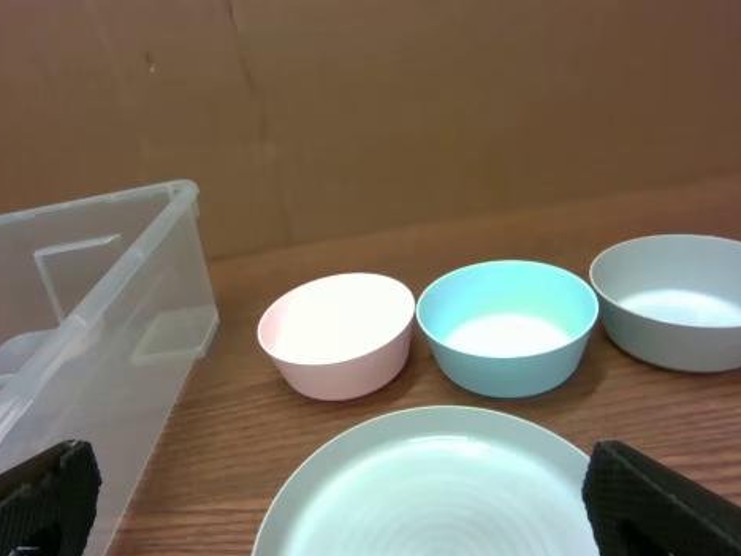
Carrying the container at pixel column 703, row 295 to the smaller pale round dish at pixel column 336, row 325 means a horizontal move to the left in the frame.
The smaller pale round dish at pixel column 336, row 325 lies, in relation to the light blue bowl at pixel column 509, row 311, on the left side of it in the image.
